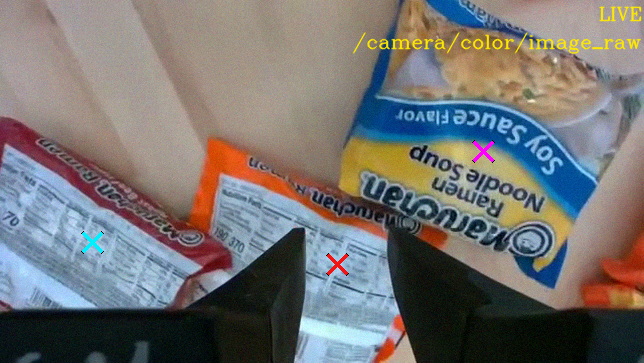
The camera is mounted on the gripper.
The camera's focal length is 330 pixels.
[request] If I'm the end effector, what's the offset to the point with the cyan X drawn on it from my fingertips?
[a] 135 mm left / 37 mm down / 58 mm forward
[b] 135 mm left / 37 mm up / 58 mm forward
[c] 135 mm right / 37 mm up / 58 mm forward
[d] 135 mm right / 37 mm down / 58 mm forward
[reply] [a]
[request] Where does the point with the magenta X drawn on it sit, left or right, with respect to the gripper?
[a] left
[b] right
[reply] [b]
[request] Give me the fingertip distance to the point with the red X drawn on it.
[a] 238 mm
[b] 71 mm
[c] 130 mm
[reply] [b]
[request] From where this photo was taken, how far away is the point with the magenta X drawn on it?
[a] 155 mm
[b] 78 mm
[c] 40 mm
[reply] [a]
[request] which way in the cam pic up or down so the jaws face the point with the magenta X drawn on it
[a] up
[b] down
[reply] [a]
